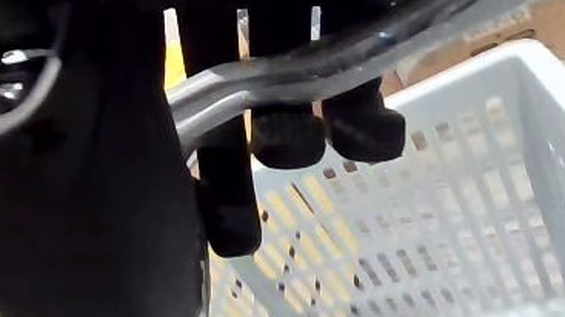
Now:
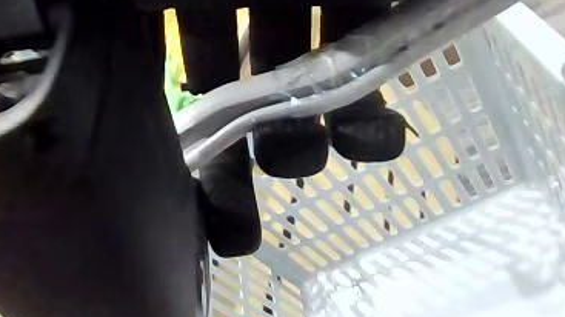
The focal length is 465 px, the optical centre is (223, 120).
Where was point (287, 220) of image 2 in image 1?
hidden
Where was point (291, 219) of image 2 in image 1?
hidden
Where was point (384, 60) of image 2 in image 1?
moved
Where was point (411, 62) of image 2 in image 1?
moved
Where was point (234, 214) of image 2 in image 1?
on the gripper
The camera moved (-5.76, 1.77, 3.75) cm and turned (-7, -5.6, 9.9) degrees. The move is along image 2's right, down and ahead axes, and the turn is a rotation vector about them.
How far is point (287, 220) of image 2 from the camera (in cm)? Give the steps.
Same point in image 1: hidden, so can't triangulate
Depth by eye ≈ 36.0 cm
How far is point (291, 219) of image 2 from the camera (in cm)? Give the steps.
Same point in image 1: hidden, so can't triangulate
Depth by eye ≈ 36.0 cm
